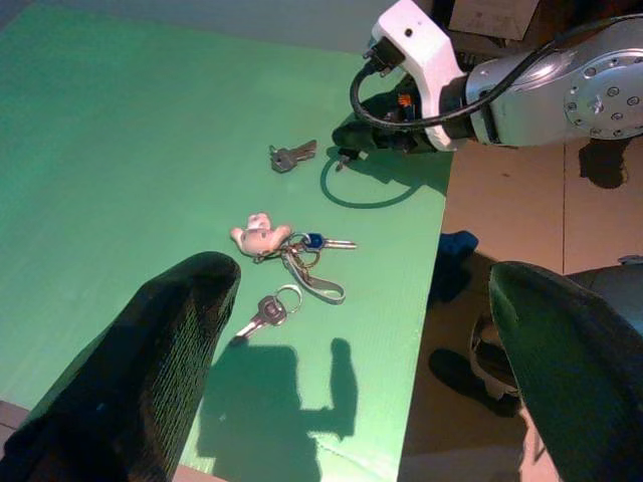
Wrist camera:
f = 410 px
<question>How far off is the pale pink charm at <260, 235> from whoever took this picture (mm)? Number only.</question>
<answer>337</answer>
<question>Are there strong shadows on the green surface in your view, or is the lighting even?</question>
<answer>Strong shadows</answer>
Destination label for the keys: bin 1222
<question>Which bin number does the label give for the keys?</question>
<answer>The label gives bin 1222 for the keys.</answer>
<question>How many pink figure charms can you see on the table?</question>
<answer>There is one pink figure charm.</answer>
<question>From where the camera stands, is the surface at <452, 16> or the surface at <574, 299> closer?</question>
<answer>surface at <574, 299></answer>
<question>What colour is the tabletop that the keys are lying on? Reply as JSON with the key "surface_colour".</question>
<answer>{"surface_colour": "green"}</answer>
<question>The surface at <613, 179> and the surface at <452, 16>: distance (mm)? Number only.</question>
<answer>573</answer>
